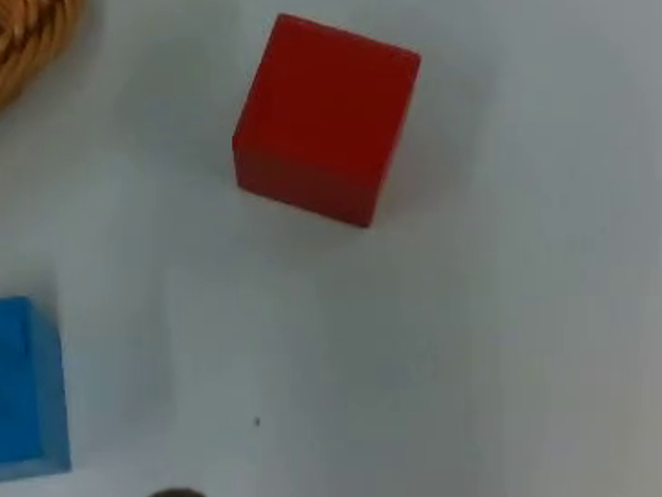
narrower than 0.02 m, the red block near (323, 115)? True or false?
False.
